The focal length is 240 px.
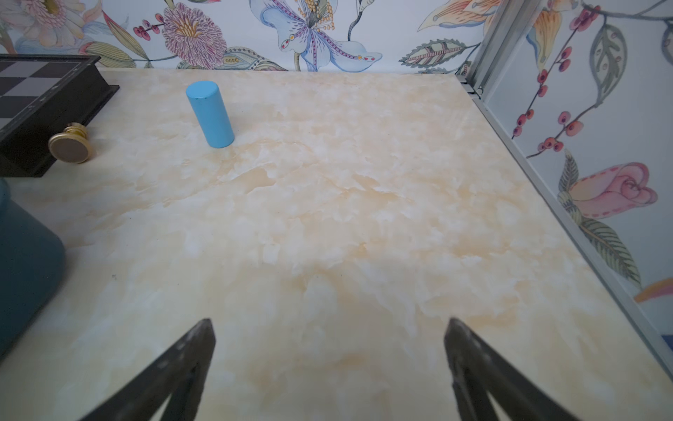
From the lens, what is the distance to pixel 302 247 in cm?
19.9

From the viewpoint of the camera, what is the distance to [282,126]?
296 mm

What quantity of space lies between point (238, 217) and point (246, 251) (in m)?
0.035

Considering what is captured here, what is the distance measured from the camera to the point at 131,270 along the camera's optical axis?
18.1 centimetres

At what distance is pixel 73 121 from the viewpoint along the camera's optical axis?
264 mm

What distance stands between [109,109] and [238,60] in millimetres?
190

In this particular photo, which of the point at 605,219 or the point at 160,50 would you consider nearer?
the point at 605,219

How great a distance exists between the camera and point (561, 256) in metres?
0.205

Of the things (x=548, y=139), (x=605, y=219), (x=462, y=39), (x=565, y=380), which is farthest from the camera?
(x=462, y=39)

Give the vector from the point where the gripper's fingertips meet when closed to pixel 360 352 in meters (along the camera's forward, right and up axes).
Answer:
(0.061, 0.019, -0.039)

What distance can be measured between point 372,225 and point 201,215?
155 mm

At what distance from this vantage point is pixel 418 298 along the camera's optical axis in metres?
0.178

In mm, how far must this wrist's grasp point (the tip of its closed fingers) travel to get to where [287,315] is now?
81

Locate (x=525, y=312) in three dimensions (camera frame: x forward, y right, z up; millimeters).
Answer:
(175, 145, -74)

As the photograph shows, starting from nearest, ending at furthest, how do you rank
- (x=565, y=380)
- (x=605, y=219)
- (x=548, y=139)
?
(x=565, y=380) < (x=605, y=219) < (x=548, y=139)

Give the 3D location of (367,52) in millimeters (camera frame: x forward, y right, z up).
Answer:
(380, 59, 231)

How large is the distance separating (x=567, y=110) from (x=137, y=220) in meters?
0.472

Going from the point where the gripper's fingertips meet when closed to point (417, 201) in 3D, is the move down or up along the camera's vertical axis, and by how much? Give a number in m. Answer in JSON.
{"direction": "up", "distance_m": 0.055}

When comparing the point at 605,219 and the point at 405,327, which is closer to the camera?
the point at 405,327

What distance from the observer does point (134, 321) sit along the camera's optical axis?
0.161m

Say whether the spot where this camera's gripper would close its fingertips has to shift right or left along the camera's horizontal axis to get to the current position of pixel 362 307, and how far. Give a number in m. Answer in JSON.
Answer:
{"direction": "right", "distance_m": 0.023}

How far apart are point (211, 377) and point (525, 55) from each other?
0.489 metres

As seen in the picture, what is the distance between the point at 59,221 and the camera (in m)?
0.204

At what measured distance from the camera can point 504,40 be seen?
0.349m

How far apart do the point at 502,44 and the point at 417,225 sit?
0.329 meters

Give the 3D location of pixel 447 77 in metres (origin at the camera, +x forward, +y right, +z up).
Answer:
(0.400, 0.198, 0.204)

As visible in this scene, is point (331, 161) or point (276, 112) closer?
point (331, 161)
